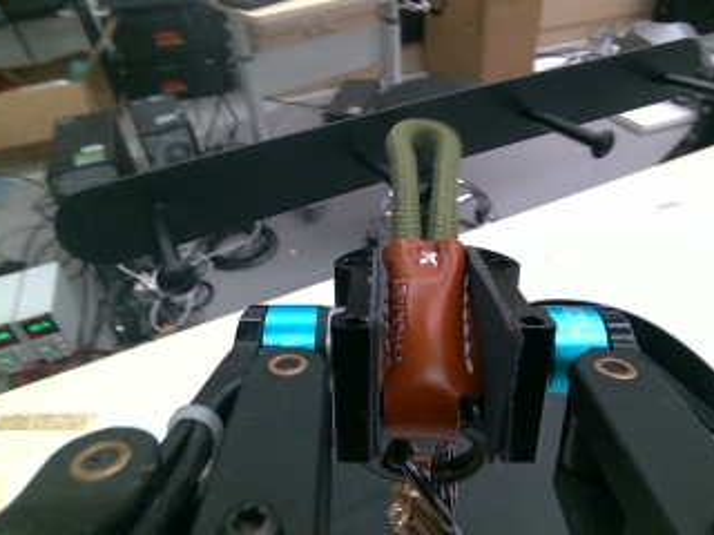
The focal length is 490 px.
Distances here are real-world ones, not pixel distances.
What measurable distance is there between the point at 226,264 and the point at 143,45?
4.590 ft

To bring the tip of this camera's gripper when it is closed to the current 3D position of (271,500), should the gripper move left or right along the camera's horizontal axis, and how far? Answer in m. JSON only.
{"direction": "left", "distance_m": 0.023}

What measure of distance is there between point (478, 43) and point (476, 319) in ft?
7.464

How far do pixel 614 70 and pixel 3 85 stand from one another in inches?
101.50

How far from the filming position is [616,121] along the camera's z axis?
82.01 inches

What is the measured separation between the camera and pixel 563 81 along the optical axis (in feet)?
0.594

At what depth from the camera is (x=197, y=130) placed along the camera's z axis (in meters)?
2.222

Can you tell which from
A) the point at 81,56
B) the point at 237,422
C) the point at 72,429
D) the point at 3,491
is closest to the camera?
the point at 237,422

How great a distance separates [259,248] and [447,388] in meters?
1.583

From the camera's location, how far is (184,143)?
147.2 centimetres

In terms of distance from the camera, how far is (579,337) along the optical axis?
79mm

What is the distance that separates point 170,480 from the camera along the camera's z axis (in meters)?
0.059

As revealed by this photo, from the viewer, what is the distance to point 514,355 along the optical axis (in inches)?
2.97

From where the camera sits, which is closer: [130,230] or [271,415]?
[271,415]

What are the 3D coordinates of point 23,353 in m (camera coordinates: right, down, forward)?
(-0.810, 0.209, 1.202)

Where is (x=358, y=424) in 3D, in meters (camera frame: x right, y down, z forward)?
(0.000, 0.026, 0.081)

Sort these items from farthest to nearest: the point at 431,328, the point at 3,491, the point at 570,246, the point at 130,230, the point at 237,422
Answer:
the point at 570,246
the point at 3,491
the point at 130,230
the point at 431,328
the point at 237,422

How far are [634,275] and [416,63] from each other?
7.951 feet

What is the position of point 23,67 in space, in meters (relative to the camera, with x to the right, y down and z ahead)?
(-1.395, -0.837, 2.070)

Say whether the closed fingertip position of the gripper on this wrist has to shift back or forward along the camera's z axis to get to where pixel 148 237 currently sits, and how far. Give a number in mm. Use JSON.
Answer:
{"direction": "forward", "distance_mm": 36}

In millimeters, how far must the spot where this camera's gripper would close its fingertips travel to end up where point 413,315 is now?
20

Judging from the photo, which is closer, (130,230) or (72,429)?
(130,230)

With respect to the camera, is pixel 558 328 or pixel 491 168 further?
pixel 491 168

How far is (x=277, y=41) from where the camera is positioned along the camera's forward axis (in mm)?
1678

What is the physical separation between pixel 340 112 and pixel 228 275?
39.98 inches

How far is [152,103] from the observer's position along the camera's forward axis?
5.208ft

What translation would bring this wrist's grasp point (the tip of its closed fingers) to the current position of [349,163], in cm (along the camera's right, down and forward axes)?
(-1.6, -4.2, 5.0)
